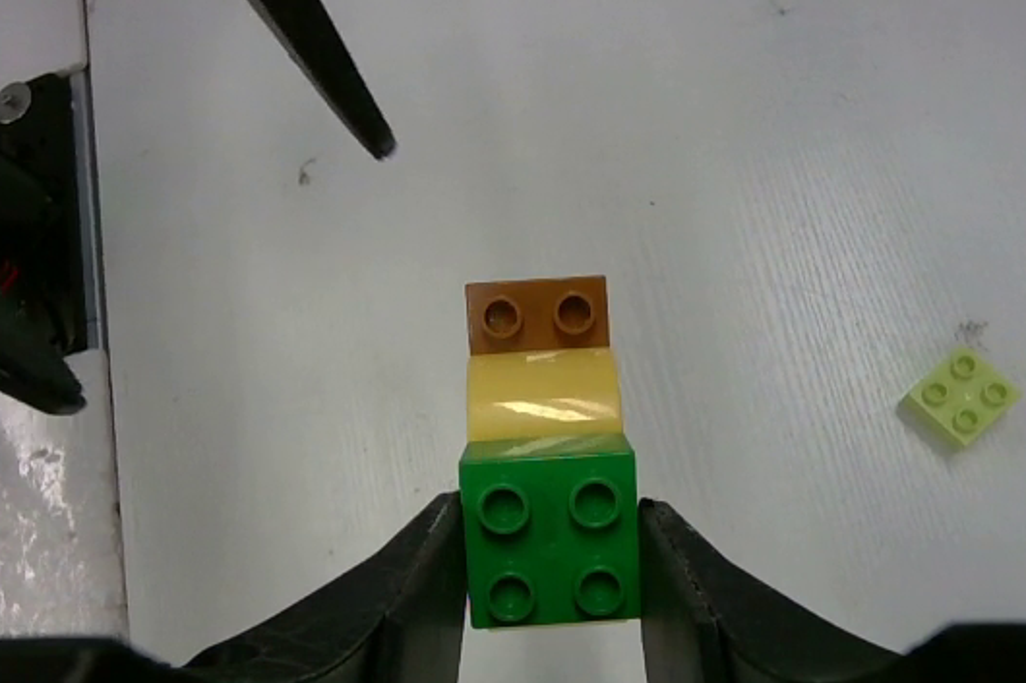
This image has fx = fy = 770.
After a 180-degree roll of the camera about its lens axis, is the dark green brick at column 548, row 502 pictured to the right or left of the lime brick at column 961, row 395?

Right.

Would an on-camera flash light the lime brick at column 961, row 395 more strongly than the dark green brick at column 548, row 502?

No.

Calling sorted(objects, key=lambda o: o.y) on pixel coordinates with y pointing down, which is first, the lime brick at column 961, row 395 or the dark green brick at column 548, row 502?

The lime brick.

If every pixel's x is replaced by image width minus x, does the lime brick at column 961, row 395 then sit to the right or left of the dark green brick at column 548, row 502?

Left.

